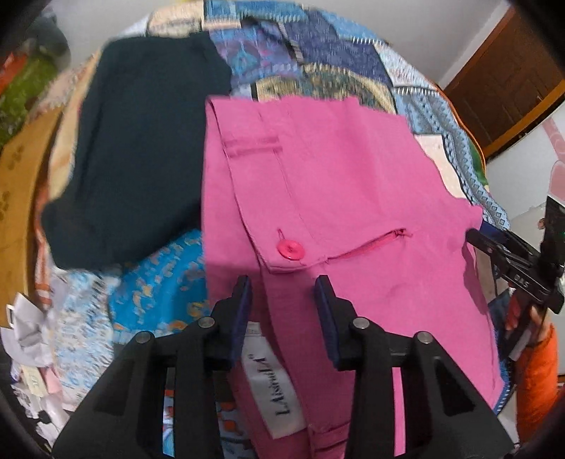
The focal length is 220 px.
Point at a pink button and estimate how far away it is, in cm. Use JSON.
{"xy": [290, 249], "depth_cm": 13.6}
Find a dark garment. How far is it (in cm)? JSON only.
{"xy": [141, 147], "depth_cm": 17.1}
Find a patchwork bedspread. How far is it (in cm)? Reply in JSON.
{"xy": [318, 52], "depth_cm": 33.8}
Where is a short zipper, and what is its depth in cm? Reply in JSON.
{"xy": [370, 244], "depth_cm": 16.4}
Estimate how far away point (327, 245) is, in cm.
15.1
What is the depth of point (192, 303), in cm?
13.1
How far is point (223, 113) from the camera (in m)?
0.163
